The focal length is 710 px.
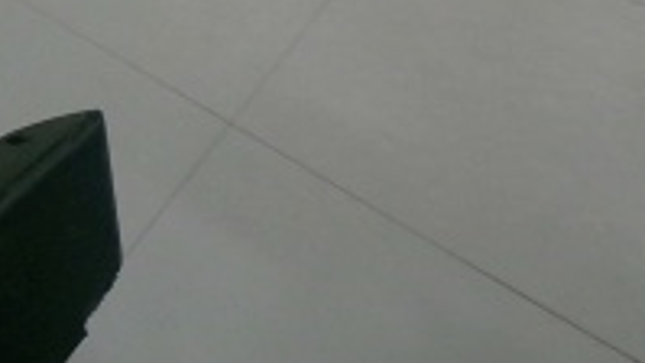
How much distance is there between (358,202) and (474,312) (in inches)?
1.62

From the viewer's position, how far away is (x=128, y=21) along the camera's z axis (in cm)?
22.4

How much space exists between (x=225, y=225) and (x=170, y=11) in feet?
0.244

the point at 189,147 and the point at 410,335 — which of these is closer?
the point at 410,335

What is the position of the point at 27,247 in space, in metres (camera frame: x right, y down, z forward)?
(-0.030, 0.006, 0.077)

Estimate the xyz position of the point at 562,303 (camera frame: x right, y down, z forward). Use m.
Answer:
(0.058, 0.029, 0.170)

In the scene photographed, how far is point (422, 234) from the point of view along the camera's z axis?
0.183 m

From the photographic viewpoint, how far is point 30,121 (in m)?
0.217

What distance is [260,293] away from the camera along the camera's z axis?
0.185 meters

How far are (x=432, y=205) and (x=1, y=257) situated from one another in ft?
0.418

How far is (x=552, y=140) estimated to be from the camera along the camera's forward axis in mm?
185

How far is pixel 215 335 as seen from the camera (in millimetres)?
184

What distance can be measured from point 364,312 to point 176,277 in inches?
1.97

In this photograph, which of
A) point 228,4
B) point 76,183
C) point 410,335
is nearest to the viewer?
point 76,183

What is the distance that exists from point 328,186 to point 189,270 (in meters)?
0.042

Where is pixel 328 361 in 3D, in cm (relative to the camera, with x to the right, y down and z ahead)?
(0.2, 4.3, 17.6)

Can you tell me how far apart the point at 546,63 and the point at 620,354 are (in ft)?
0.262

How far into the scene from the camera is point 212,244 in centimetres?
19.2

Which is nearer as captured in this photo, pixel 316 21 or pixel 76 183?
pixel 76 183

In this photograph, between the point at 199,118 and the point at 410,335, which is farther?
the point at 199,118

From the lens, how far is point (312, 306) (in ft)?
0.596

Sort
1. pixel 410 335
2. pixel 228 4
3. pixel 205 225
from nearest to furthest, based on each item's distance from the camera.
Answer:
pixel 410 335 → pixel 205 225 → pixel 228 4

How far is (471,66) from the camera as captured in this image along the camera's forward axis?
0.197 metres
